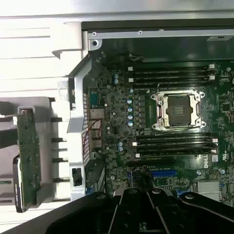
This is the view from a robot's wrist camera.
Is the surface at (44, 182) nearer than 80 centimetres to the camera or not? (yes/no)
Yes.
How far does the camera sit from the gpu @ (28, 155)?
32.3 centimetres.
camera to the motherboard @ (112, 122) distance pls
36.0 centimetres.
